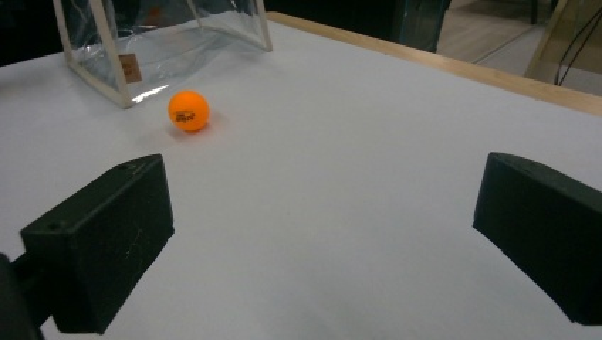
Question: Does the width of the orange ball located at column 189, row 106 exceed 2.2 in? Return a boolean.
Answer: false

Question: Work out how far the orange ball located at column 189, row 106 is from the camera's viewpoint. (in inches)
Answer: Close to 12 in.

